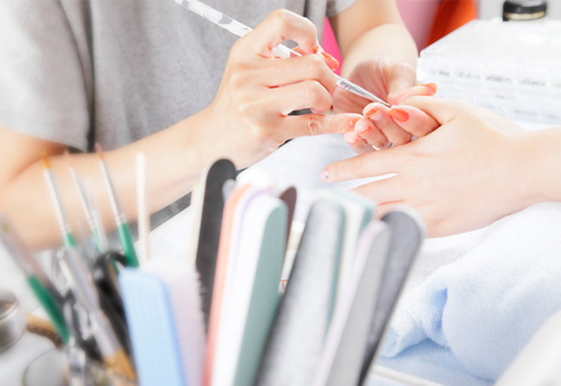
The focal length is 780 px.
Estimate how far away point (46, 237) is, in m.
0.678
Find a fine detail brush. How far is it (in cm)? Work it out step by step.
Location: (118, 212)
Edge pixels: (97, 143), (134, 265)
Apparent span = √((134 - 97)² + (265 - 143)²) = 127 px
Physical span ≈ 7.7 cm
Distance from the camera = focal length × physical span / apparent span = 780 × 7.7 / 127 = 47.3 cm
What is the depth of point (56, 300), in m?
0.453
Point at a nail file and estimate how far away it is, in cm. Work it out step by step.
Location: (209, 225)
Edge pixels: (205, 323), (219, 159)
Apparent span = √((219 - 205)² + (323 - 159)²) = 165 px
Physical span ≈ 10.4 cm
Distance from the camera = focal length × physical span / apparent span = 780 × 10.4 / 165 = 49.2 cm
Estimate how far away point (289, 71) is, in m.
0.673
